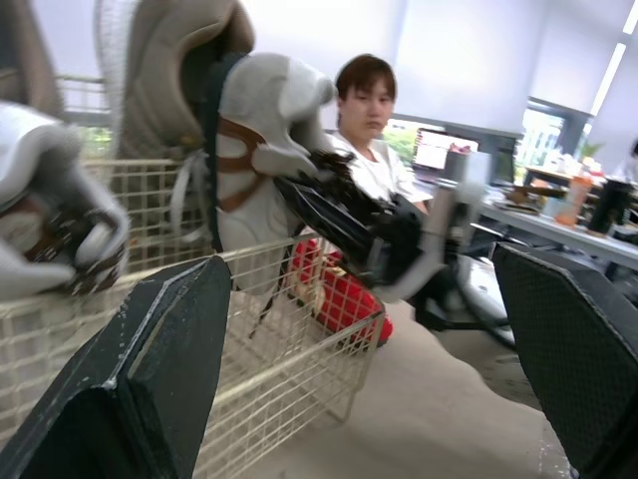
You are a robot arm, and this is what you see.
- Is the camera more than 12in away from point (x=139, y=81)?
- no
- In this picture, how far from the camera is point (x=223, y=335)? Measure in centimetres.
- 9.3cm
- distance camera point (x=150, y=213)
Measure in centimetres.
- 25.7cm
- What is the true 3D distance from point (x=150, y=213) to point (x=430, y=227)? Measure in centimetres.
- 17.7cm
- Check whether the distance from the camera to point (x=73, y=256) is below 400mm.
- yes
